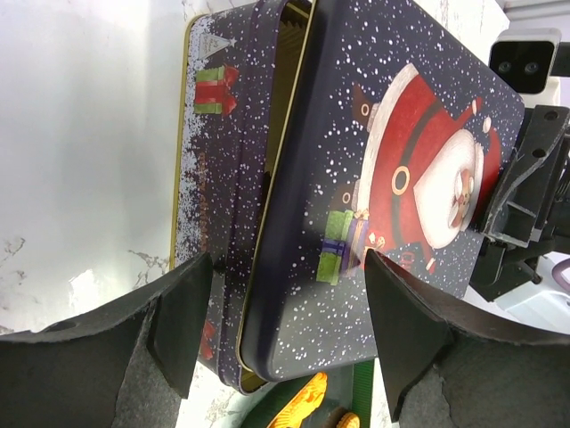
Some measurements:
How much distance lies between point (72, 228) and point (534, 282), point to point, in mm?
392 mm
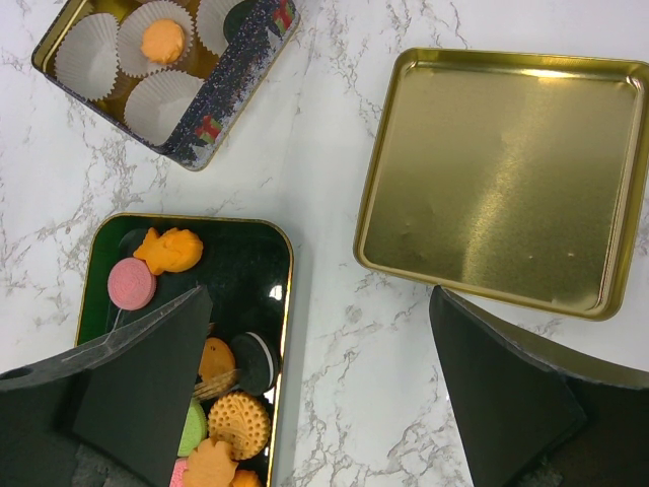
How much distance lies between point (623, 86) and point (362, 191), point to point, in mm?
193 mm
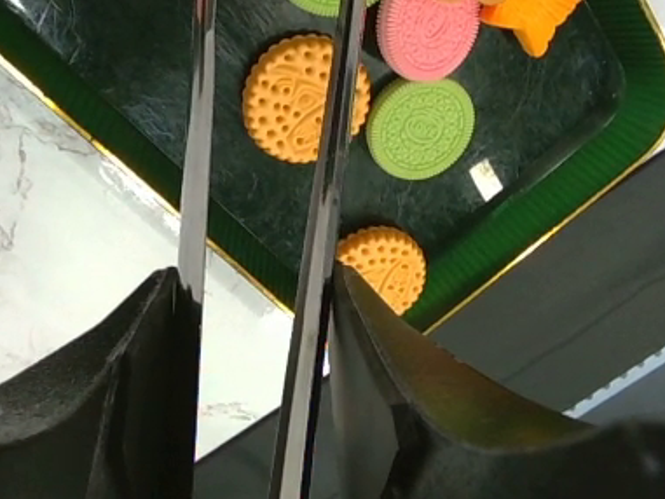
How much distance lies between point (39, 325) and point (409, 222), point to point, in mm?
165 mm
